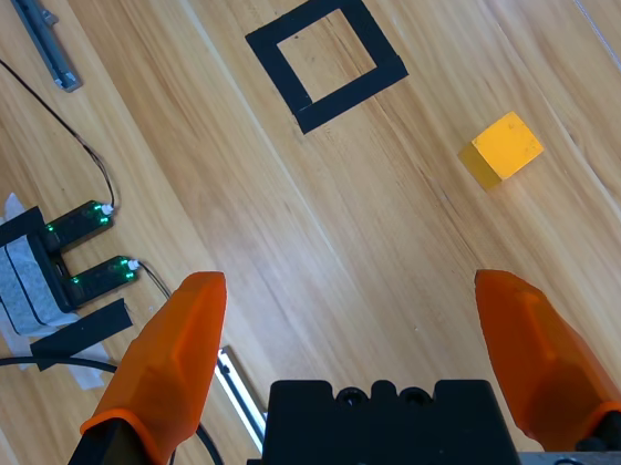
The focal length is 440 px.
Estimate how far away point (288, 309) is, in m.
0.36
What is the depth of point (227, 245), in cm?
36.3
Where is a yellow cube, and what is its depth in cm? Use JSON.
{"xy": [507, 146], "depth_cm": 32.0}
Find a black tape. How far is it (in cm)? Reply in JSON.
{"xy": [310, 114], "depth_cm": 36.6}
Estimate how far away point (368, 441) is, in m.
0.07
